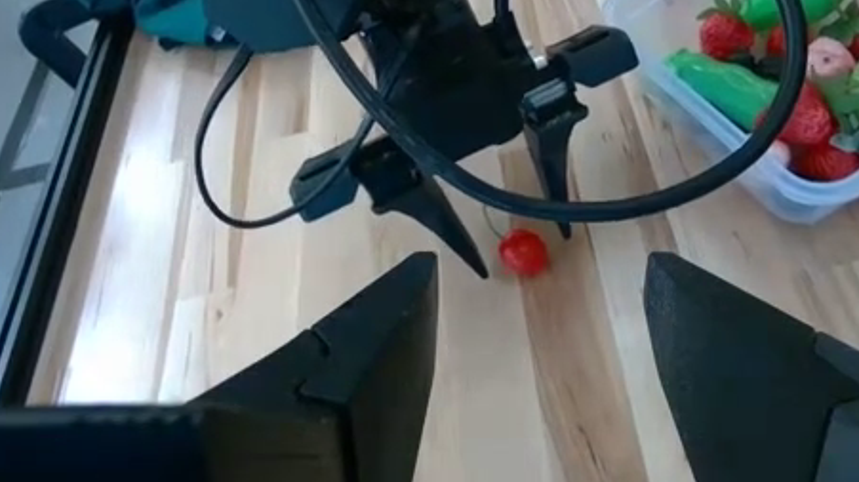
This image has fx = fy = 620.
If the red berry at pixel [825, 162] rolls and bumps the red cherry at pixel [520, 248], does the red cherry at pixel [520, 248] get pushed left or right as the camera sees it?
Options: left | right
left
When handing tools across in bottom-to-top image order, which of the red berry or the red cherry at pixel [520, 248] passes over first?
Options: the red cherry | the red berry
the red cherry
What sign is the red berry's horizontal offset from centre if rightward counts as positive, negative or positive?
Options: positive | negative
positive
Cropping in from just one edge, from which edge, top or bottom, would the red cherry at pixel [520, 248] survive longer than the red berry?
Options: bottom | top
top
